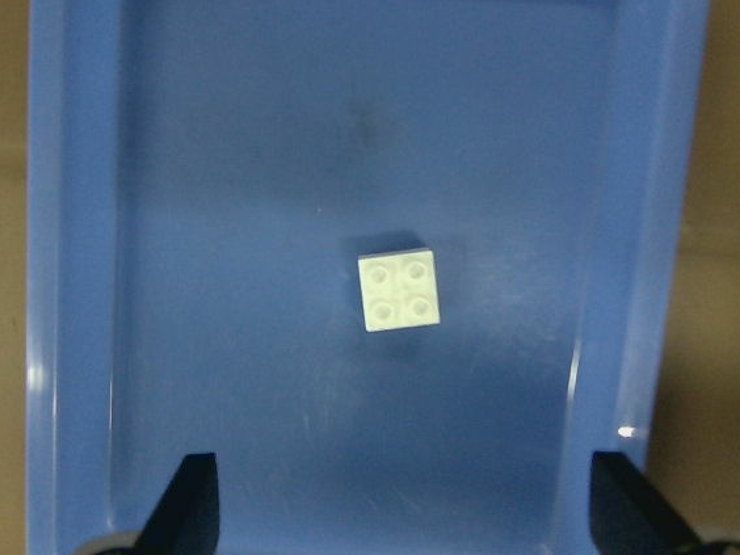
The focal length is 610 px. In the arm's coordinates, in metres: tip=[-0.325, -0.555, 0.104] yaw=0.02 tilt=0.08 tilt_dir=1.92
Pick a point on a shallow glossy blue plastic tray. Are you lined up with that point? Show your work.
Shallow glossy blue plastic tray: at (272, 102)
Going straight down, the gripper lands at: (394, 356)
Gap right in the image ≈ -0.053 m
Gap up in the image ≈ 0.116 m
Image right, in the arm's axes = (cos(yaw), sin(yaw)) = (cos(0.02), sin(0.02)) = (1.000, 0.020)
Image up, in the arm's axes = (-sin(yaw), cos(yaw)) = (-0.020, 1.000)
Move = gap right × image right + gap up × image up = -0.053 × (1.000, 0.020) + 0.116 × (-0.020, 1.000) = (-0.055, 0.115) m
New position = tip + move = (-0.325, -0.555) + (-0.055, 0.115) = (-0.380, -0.440) m
Distance to move = √((-0.055)² + 0.115²) = 0.127 m
Lined up (within 0.02 m)? 0.127 ≥ 0.02, so no
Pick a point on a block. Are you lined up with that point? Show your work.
Block: at (398, 280)
Going straight down, the gripper lands at: (394, 356)
Gap right in the image ≈ 0.002 m
Gap up in the image ≈ 0.038 m
Image right, in the arm's axes = (cos(yaw), sin(yaw)) = (cos(0.02), sin(0.02)) = (1.000, 0.020)
Image up, in the arm's axes = (-sin(yaw), cos(yaw)) = (-0.020, 1.000)
Move = gap right × image right + gap up × image up = 0.002 × (1.000, 0.020) + 0.038 × (-0.020, 1.000) = (0.001, 0.038) m
New position = tip + move = (-0.325, -0.555) + (0.001, 0.038) = (-0.324, -0.517) m
Distance to move = √(0.001² + 0.038²) = 0.038 m
Lined up (within 0.02 m)? 0.038 ≥ 0.02, so no
